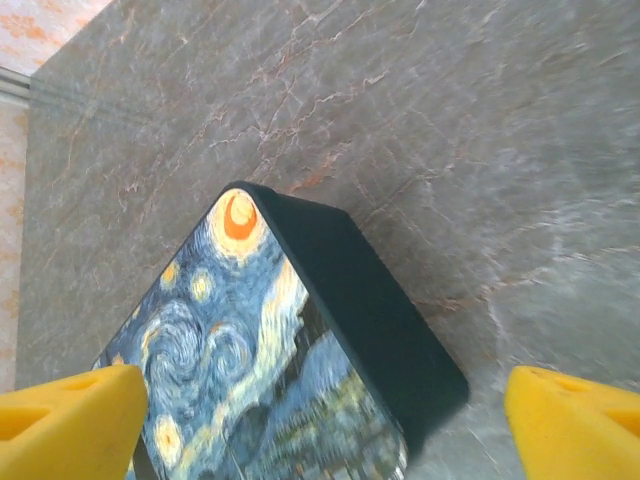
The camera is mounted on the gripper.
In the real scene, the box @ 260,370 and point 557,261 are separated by 12.8 centimeters, point to point.
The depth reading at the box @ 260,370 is 15.0 centimeters.
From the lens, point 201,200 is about 30.2 centimeters away.
